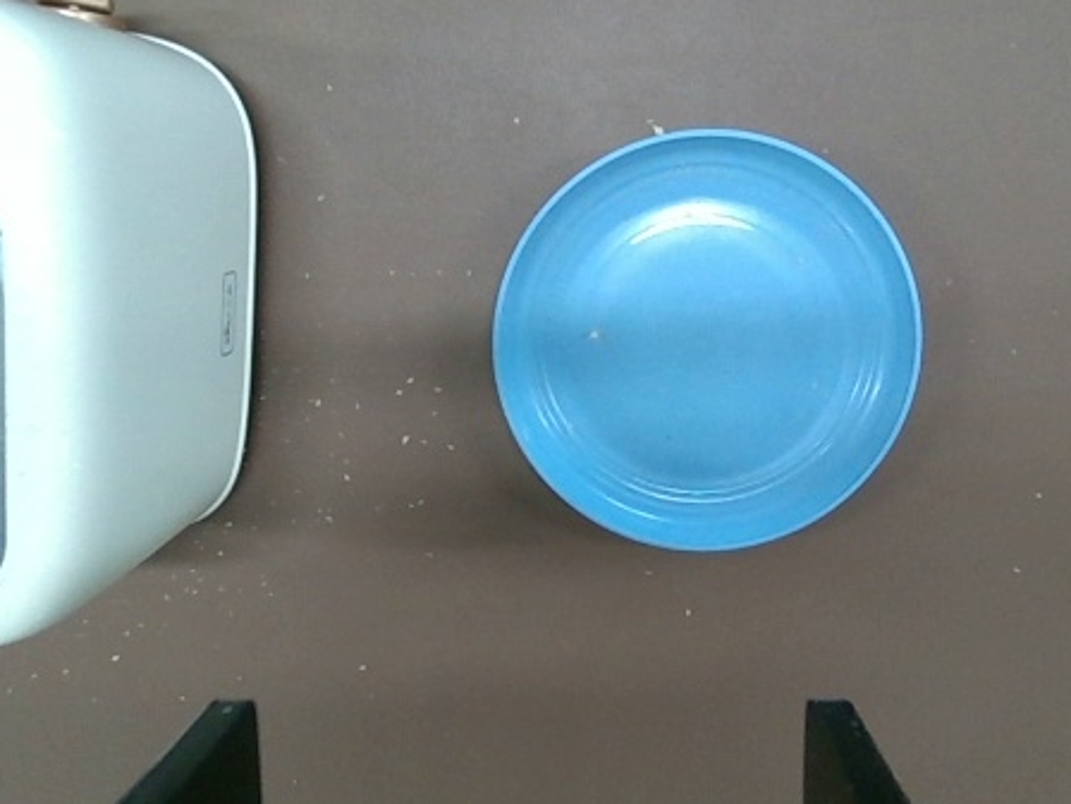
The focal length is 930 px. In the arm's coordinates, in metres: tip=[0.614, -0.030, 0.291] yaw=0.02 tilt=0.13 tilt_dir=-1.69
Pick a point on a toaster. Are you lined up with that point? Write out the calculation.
Toaster: at (87, 288)
Going straight down, the gripper lands at: (582, 367)
Offset right in the image: about -0.155 m
Offset up in the image: about 0.061 m
Image right, in the arm's axes = (cos(yaw), sin(yaw)) = (cos(0.02), sin(0.02)) = (1.000, 0.020)
Image up, in the arm's axes = (-sin(yaw), cos(yaw)) = (-0.020, 1.000)
Move = offset right * image right + offset up * image up = -0.155 * (1.000, 0.020) + 0.061 * (-0.020, 1.000) = (-0.156, 0.058) m
Target = tip + move = (0.614, -0.030) + (-0.156, 0.058) = (0.458, 0.028) m
Distance to move = sqrt((-0.156)^2 + 0.058^2) = 0.166 m
Lined up (within 0.02 m)? 0.166 >= 0.02, so no
